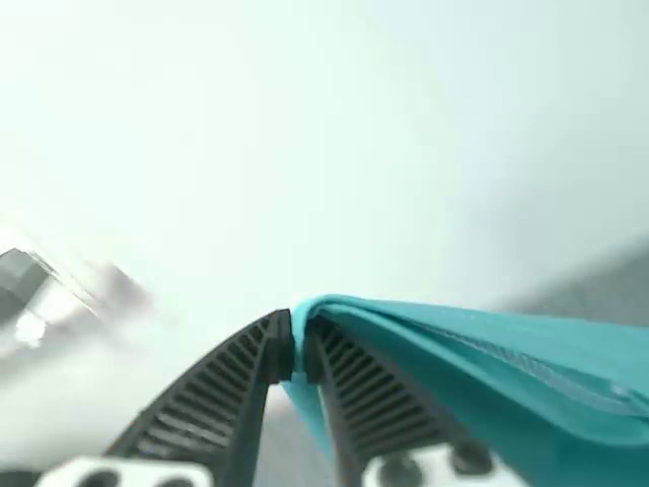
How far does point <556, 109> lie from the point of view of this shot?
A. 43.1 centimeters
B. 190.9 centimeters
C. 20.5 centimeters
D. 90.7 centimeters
A
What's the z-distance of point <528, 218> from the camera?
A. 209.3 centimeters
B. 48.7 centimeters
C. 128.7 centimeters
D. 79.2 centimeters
B
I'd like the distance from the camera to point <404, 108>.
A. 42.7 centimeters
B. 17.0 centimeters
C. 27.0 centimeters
A
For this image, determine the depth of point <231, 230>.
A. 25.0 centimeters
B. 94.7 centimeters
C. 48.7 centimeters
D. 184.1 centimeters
C
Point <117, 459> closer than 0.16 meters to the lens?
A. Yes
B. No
A
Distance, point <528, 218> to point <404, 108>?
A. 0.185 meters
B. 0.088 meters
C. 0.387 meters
A
